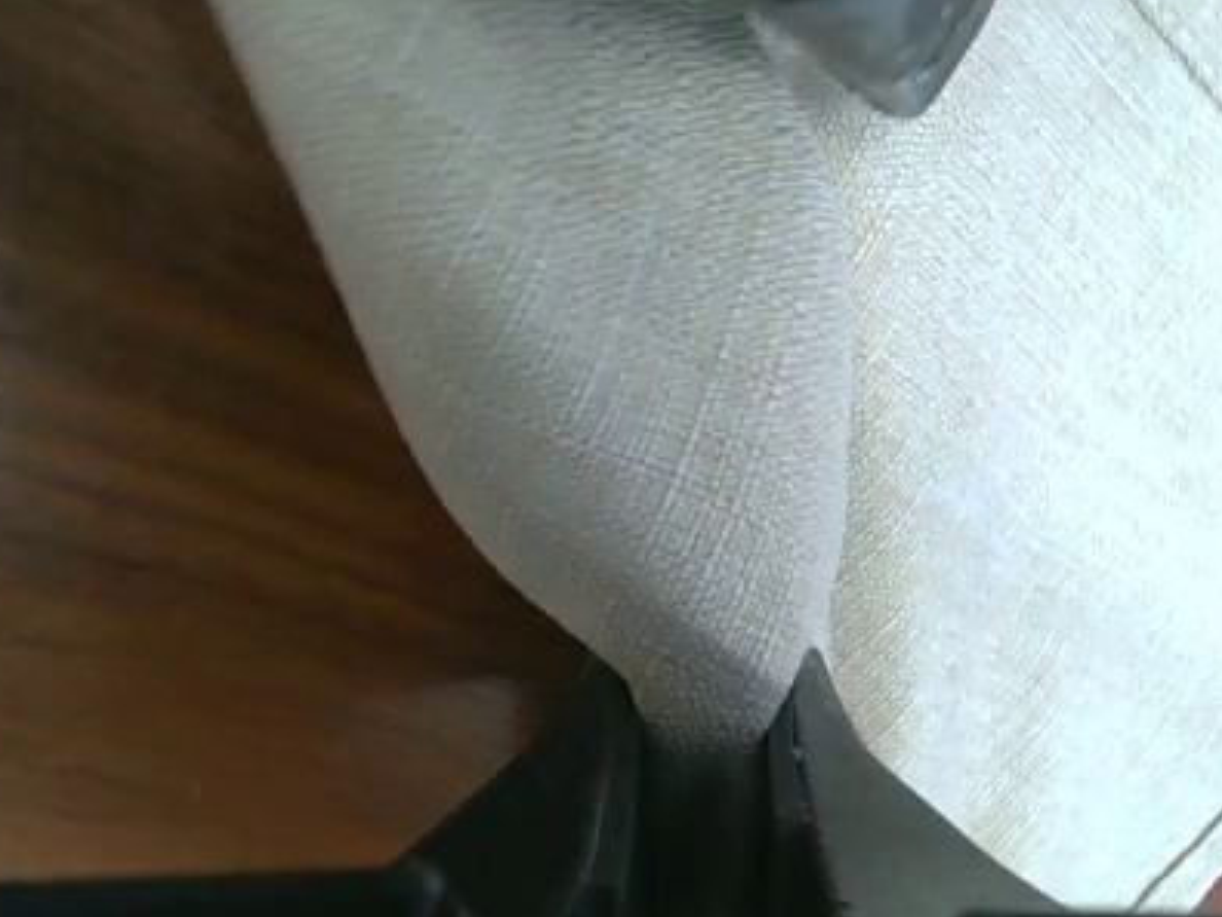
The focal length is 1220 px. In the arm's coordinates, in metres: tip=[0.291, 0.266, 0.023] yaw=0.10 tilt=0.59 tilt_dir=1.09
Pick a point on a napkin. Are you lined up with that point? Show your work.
Napkin: at (1127, 384)
Spot straight below the gripper: (677, 630)
Error right in the picture ≈ 0.065 m
Error up in the picture ≈ 0.028 m
Picture right, in the arm's axes = (cos(yaw), sin(yaw)) = (cos(0.10), sin(0.10)) = (0.995, 0.100)
Picture up, in the arm's axes = (-sin(yaw), cos(yaw)) = (-0.100, 0.995)
Move = error right · picture right + error up · picture up = 0.065 · (0.995, 0.100) + 0.028 · (-0.100, 0.995) = (0.062, 0.034) m
Goal = tip + move = (0.291, 0.266) + (0.062, 0.034) = (0.353, 0.300) m
Distance to move = √(0.062² + 0.034²) = 0.071 m
Lined up (within 0.02 m)? 0.071 ≥ 0.02, so no
